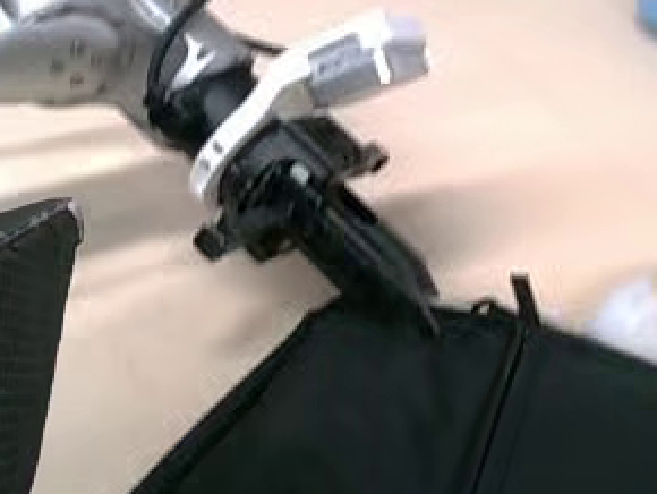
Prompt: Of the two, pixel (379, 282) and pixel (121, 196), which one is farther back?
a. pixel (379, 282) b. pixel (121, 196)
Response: b.

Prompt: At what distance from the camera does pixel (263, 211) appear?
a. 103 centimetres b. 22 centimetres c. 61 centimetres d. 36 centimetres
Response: d.

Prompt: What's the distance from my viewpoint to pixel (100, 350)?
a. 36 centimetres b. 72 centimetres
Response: a.

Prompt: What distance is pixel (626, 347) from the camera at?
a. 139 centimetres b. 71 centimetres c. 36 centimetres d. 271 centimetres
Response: c.

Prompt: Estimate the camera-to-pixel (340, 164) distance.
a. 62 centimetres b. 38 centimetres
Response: b.

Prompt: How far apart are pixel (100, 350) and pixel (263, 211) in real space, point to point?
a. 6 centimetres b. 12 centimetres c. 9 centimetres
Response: c.

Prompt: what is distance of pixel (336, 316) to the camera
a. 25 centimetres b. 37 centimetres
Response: b.

